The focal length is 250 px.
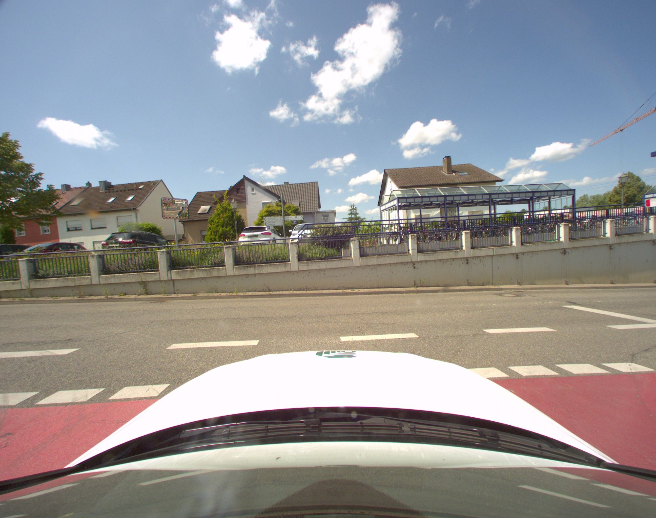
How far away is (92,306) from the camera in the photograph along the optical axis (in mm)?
8242

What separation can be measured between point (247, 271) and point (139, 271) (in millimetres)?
4227

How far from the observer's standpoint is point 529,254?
11504 millimetres

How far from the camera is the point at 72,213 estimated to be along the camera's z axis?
105 ft

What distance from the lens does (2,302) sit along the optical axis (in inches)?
357

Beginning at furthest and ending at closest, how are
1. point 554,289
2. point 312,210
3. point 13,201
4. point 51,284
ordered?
point 312,210 → point 13,201 → point 554,289 → point 51,284

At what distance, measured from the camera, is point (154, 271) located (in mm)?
10036

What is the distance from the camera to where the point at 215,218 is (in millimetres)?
25220

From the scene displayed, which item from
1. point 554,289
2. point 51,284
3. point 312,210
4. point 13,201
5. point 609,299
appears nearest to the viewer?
point 609,299

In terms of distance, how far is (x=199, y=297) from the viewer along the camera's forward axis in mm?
9372

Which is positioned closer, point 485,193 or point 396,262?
point 396,262

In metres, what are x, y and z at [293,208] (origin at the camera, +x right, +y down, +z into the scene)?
(-4.02, -4.99, 25.34)

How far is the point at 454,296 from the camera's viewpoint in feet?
31.0

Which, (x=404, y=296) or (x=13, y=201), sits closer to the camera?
(x=404, y=296)

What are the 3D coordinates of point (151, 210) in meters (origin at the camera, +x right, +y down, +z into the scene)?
(-24.77, -6.41, 33.56)

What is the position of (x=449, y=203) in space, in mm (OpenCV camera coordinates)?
(7922, -3638, 16623)

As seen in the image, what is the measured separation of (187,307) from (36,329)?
10.1 ft

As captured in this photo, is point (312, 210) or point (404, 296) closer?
point (404, 296)

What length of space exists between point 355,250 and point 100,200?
41186 millimetres

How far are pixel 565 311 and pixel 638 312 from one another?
179cm

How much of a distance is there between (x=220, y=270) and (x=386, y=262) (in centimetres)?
680

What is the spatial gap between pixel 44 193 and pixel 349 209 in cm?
4485

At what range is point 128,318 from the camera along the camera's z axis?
646cm
